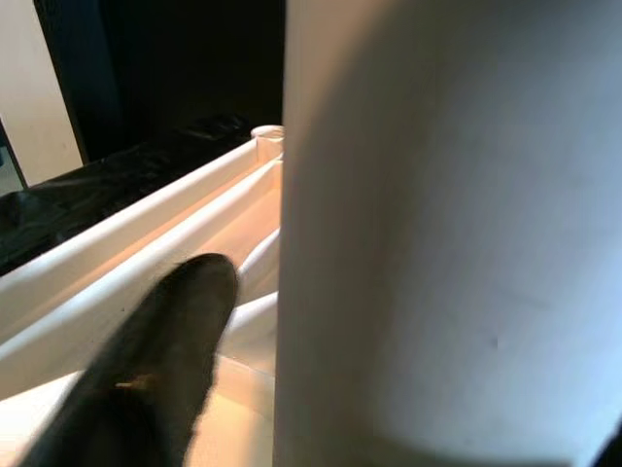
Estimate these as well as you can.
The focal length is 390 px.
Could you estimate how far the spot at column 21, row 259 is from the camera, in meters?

0.329 m.

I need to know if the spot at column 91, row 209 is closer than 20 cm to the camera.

Nope.

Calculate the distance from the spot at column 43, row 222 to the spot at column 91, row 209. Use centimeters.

4.5 cm.

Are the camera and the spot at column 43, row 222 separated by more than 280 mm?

Yep.

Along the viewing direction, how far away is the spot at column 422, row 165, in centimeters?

4.6 cm.

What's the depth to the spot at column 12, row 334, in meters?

0.235 m.

